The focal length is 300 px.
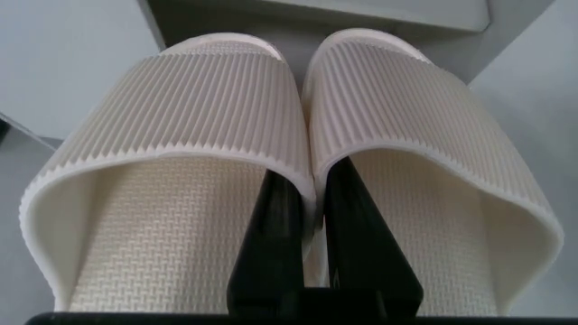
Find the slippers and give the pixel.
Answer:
(199, 117)

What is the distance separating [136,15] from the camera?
0.214m

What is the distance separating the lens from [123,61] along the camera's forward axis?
0.836 feet

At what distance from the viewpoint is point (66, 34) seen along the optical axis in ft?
0.755

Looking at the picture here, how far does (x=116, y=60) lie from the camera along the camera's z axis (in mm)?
254

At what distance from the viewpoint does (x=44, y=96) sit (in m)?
0.302

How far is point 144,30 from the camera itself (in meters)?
0.225

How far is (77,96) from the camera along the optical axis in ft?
0.985
